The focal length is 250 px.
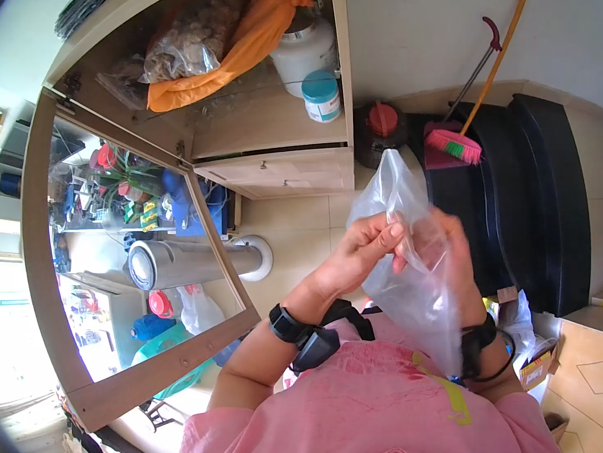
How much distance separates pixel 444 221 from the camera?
0.834ft

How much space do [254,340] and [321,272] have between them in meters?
0.134

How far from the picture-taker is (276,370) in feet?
1.060

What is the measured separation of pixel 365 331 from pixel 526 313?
1.216m

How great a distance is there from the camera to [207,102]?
78.3cm

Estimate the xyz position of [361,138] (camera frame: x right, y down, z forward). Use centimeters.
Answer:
(30.6, -45.4, 121.6)

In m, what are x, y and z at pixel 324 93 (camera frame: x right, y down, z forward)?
(0.057, -0.357, 0.610)

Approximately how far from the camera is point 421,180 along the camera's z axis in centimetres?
144.1

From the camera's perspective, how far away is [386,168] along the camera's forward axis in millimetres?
258

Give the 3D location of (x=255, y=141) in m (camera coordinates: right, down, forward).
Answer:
(-0.166, -0.298, 0.851)

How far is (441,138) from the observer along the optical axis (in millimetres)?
1198

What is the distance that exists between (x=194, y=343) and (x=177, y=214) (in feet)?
3.096

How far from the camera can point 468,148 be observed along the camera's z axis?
46.53 inches

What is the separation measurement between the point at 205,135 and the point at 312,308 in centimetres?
83.7

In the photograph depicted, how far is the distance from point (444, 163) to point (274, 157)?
1097mm

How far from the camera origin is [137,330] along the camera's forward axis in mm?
1346

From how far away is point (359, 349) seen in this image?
0.348 m
